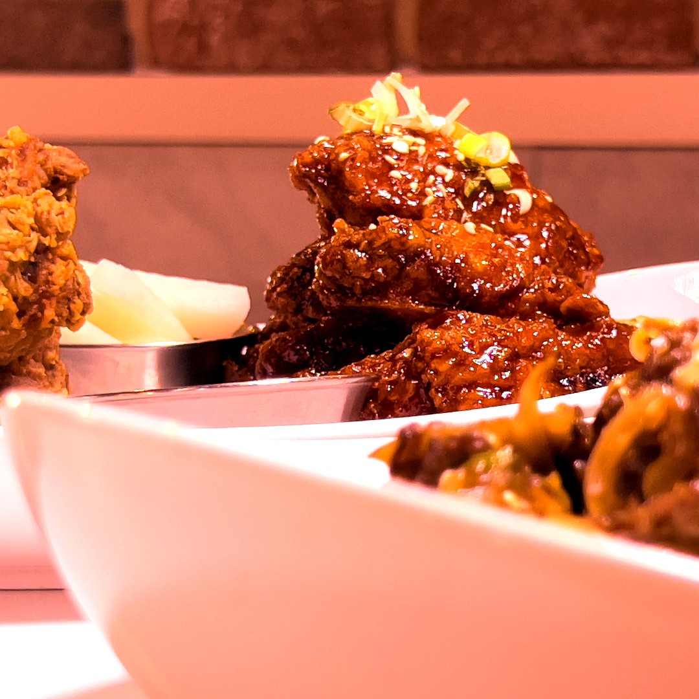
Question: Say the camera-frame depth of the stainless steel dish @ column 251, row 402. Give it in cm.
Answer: Looks like 36.6cm.

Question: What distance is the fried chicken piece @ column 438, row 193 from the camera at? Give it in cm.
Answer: Roughly 41.0cm from the viewpoint.

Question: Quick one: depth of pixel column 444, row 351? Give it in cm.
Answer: 37.1cm.

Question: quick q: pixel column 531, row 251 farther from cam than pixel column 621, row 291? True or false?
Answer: False

